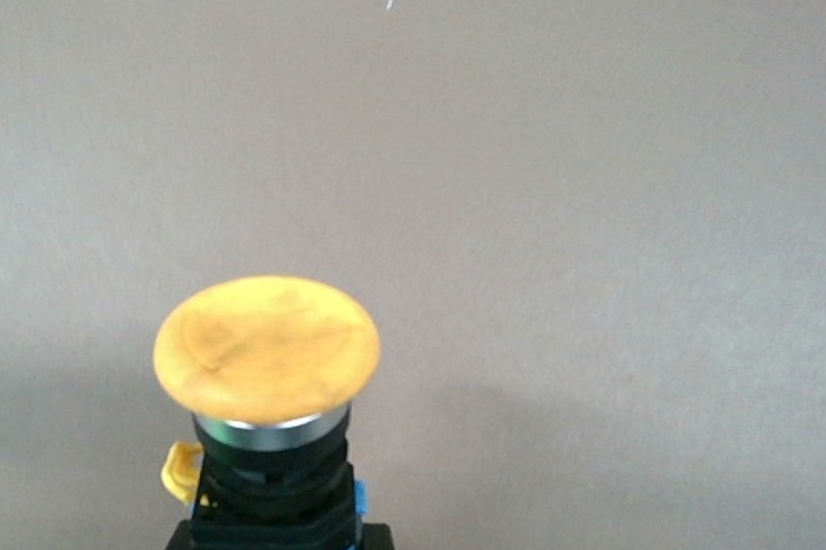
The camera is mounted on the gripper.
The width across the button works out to 1.5 inches.
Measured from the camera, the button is 3.9 inches away.
